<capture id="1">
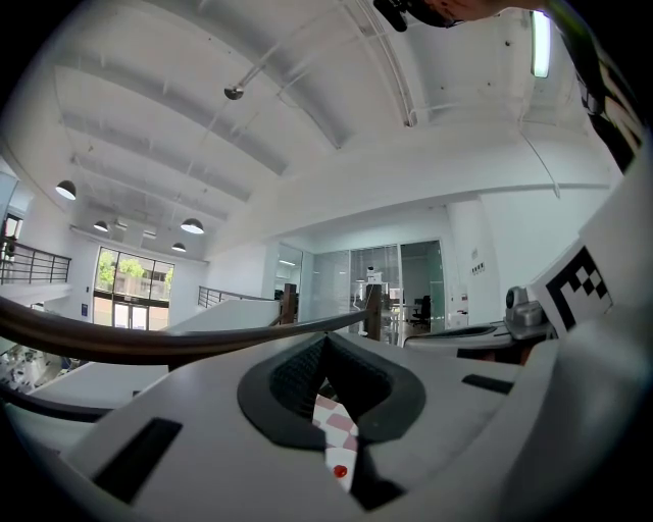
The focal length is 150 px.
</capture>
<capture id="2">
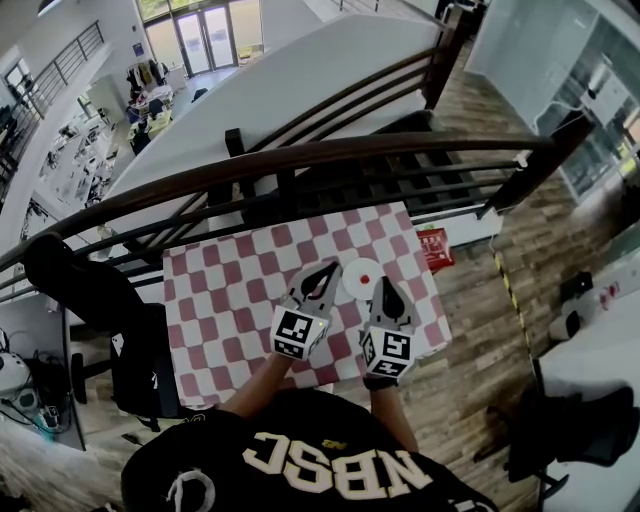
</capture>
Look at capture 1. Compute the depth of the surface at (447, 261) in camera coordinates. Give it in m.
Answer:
Around 2.76 m.
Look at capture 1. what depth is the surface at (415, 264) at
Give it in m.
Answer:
Around 4.20 m.
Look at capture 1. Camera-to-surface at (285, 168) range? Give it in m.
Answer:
Around 3.23 m.
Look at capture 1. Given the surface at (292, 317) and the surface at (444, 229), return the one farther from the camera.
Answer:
The surface at (444, 229).
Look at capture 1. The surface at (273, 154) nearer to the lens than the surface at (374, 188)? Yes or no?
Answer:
No.
